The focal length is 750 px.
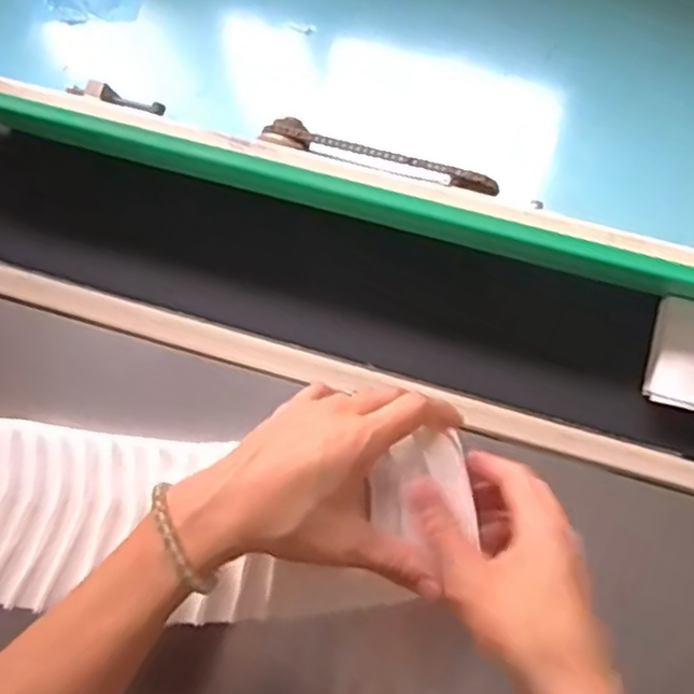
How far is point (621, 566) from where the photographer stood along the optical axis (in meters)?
0.55

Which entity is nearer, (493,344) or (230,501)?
(230,501)

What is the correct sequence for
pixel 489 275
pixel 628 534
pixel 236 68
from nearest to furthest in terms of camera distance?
1. pixel 628 534
2. pixel 489 275
3. pixel 236 68

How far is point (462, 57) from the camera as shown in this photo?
2065 millimetres

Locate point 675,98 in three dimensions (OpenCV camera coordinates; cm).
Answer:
(88.2, -66.3, 185.7)

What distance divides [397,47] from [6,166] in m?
1.62

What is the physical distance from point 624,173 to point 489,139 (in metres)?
0.42

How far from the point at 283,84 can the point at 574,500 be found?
1.78 m

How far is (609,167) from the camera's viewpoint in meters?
2.11

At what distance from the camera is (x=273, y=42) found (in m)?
2.00

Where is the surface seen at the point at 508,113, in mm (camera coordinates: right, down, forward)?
(488, -706, 2149)

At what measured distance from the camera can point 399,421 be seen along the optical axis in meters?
0.44

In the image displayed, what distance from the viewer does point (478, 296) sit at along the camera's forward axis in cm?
78.0

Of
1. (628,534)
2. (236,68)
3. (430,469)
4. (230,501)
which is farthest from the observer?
(236,68)

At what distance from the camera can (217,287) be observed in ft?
2.59

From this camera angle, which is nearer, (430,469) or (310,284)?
(430,469)

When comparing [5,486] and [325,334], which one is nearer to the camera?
[5,486]

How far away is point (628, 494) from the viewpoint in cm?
55.9

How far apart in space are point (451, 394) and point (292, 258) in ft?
1.05

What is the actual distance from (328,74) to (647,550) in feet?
6.07

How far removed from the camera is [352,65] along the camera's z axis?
2.10m

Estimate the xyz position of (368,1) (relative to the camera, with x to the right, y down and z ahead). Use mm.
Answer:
(57, -963, 1967)

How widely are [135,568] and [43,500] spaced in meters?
0.12
